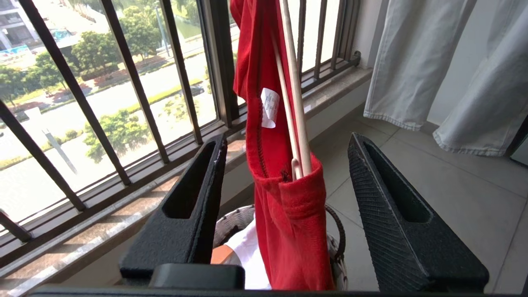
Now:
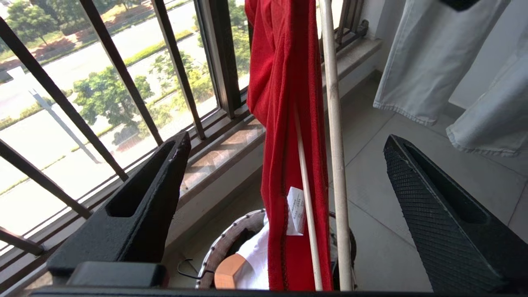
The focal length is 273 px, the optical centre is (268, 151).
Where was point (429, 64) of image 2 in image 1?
[410, 71]
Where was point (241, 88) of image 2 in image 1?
[239, 103]
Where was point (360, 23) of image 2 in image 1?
[353, 53]
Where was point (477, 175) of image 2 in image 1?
[476, 194]
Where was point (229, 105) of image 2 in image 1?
[227, 116]
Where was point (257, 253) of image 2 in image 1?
[245, 245]
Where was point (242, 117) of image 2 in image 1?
[239, 128]
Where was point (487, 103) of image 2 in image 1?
[466, 100]
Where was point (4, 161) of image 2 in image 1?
[12, 138]
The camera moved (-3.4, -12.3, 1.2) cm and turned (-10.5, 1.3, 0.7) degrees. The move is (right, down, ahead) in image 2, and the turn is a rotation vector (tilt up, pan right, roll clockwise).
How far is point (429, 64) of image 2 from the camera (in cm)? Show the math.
Match in image 1: (410, 71)
Lens distortion: small
Corrected for the turn = (410, 71) rotated by (10.5, -1.3, -0.7) degrees = (411, 12)
Disparity in y = 12 - 64 = -52 px
Pixels from centre = 12 - 151 = -139 px
Depth = (focal length * move down - pixels from centre * move ahead) / disparity = (273 * (-12.3) - (-139) * 1.2) / (-52) = (-3357.9 - (-166.8)) / (-52) = -3191.1 / (-52) = 61.4 cm
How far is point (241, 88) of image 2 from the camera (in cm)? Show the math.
Match in image 1: (239, 103)
Lens distortion: small
Corrected for the turn = (239, 103) rotated by (10.5, -1.3, -0.7) degrees = (230, 49)
Disparity in y = 49 - 88 = -39 px
Pixels from centre = 49 - 151 = -102 px
Depth = (focal length * move down - pixels from centre * move ahead) / disparity = (273 * (-12.3) - (-102) * 1.2) / (-39) = (-3357.9 - (-122.4)) / (-39) = -3235.5 / (-39) = 83.0 cm
